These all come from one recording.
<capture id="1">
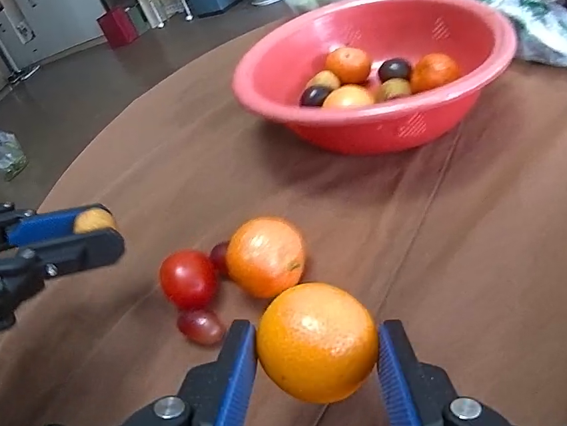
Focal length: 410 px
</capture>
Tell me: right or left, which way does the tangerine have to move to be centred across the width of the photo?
left
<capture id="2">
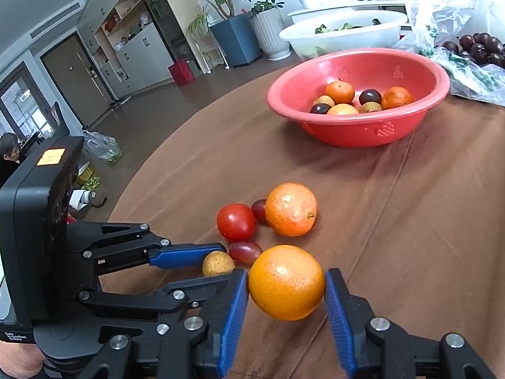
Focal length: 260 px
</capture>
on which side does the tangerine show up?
right
